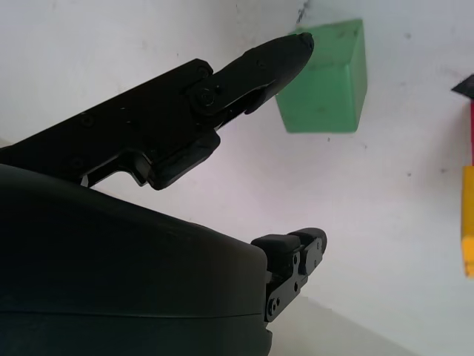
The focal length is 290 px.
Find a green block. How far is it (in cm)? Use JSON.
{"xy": [326, 81], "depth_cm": 15.2}
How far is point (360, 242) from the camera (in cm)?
38.3
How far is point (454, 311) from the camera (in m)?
0.444
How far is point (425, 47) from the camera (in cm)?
16.9
